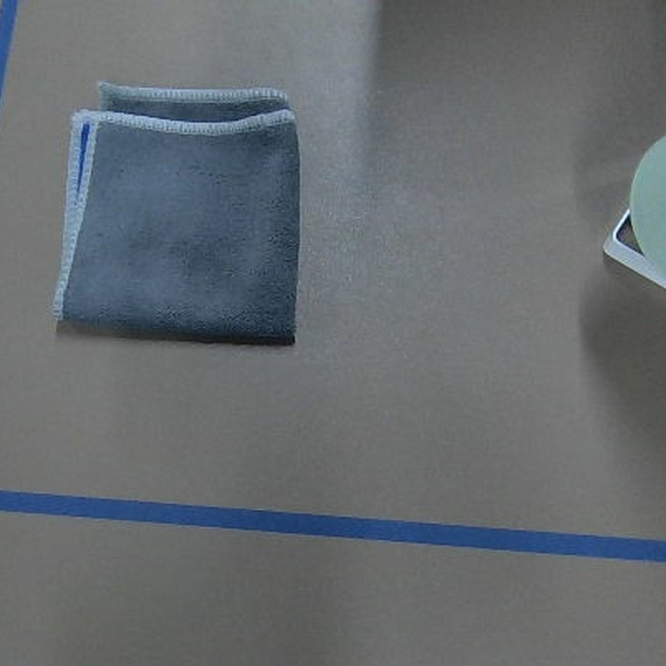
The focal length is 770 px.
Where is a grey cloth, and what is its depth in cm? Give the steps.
Pixel: (183, 178)
Edge pixels: (173, 336), (184, 91)
Size in the image = √((184 − 173)² + (336 − 91)²) = 245 px
Physical size ≈ 13.7 cm
Depth = focal length × physical size ÷ size in the image = 770 × 13.7 ÷ 245 = 43.1 cm
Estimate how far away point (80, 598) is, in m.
0.37
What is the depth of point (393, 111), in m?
0.41
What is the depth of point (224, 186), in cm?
40.3
